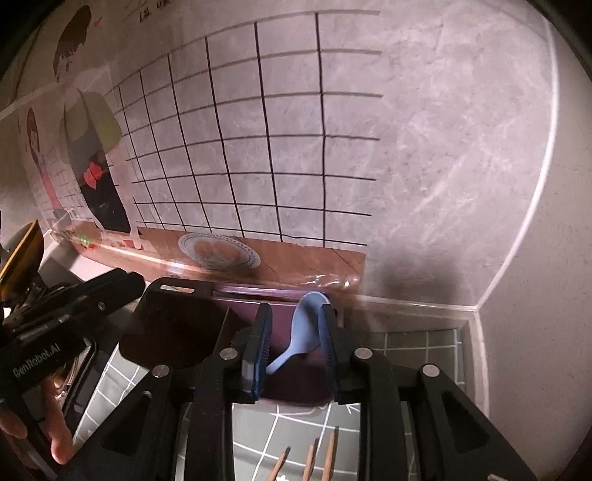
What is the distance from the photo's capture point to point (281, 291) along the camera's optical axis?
0.620 feet

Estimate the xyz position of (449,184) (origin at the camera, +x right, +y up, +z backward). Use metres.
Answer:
(0.112, 0.049, -0.132)

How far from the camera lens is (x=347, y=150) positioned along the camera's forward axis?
0.469ft

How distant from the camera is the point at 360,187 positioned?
0.519ft

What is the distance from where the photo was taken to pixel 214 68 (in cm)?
11.9

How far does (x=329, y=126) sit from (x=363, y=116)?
2.4cm

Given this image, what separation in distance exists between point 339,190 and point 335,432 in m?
0.227

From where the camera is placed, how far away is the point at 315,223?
7.53 inches

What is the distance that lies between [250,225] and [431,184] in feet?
0.527

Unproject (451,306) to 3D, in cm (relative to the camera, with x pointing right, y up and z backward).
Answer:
(17.4, -6.1, -20.6)

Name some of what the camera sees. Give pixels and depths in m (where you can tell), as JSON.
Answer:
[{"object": "green tiled mat", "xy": [419, 345], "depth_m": 0.214}, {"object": "purple container", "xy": [280, 322], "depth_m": 0.182}, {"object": "dark brown container", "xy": [174, 325], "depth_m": 0.193}, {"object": "blue spoon", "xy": [303, 335]}]

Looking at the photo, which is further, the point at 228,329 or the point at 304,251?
the point at 304,251

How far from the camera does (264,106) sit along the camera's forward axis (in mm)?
135

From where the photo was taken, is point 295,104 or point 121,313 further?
point 121,313

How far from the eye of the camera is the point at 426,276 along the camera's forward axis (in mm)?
192

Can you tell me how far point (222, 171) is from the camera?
181 millimetres

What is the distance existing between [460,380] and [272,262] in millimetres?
243

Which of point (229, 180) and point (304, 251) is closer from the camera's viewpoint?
point (229, 180)
